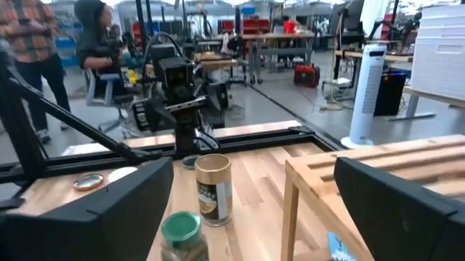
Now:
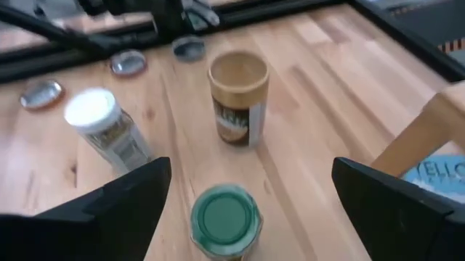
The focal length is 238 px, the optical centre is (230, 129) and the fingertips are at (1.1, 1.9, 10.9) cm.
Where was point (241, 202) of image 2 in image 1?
[190, 218]
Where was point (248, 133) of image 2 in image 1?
[217, 206]
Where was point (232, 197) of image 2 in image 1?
[187, 216]
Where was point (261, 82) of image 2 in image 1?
[223, 168]
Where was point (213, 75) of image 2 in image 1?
[198, 164]
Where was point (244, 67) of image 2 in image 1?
[218, 162]
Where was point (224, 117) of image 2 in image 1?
[201, 192]
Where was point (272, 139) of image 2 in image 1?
[239, 220]
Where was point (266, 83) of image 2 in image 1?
[226, 169]
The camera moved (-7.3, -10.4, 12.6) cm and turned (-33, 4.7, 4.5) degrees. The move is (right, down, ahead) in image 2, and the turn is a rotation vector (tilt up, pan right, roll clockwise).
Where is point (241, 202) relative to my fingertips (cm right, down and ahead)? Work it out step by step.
Match in image 1: (190, 218)
Lens distortion: small
With the camera's turn undone = (190, 218) rotated by (33, -4.7, -4.5) degrees = (173, 80)
Parallax in y = 80 - 202 = -122 px
Pixels from centre = 80 - 129 = -49 px
Depth = (focal length * move down - pixels from centre * move ahead) / parallax = (238 * (-10.4) - (-49) * 12.6) / (-122) = (-2475.2 - (-617.4)) / (-122) = -1857.8 / (-122) = 15.2 cm
Right of the camera = (x - centre x) * depth / focal length = (241 - 230) * 15.2 / 238 = 0.7 cm
Down from the camera = (y - centre y) * depth / focal length = (202 - 129) * 15.2 / 238 = 4.7 cm
From the fingertips = (right, down, depth) - fingertips = (0.7, 4.7, 15.2) - (1.1, 1.9, 10.9) = (-0.4, 2.8, 4.3) cm
Is that point where the fingertips would close? no
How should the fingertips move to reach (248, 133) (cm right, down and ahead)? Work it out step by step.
Match in image 1: (217, 206)
Lens distortion: small
With the camera's turn undone = (217, 206) rotated by (33, -4.7, -4.5) degrees = (198, 67)
Parallax in y = 67 - 133 = -66 px
Pixels from centre = 67 - 129 = -62 px
Depth = (focal length * move down - pixels from centre * move ahead) / parallax = (238 * (-10.4) - (-62) * 12.6) / (-66) = (-2475.2 - (-781.2)) / (-66) = -1694 / (-66) = 25.7 cm
Right of the camera = (x - centre x) * depth / focal length = (248 - 230) * 25.7 / 238 = 1.9 cm
Down from the camera = (y - centre y) * depth / focal length = (133 - 129) * 25.7 / 238 = 0.4 cm
From the fingertips = (right, down, depth) - fingertips = (1.9, 0.4, 25.7) - (1.1, 1.9, 10.9) = (0.8, -1.5, 14.8) cm
Is that point where the fingertips would close? no
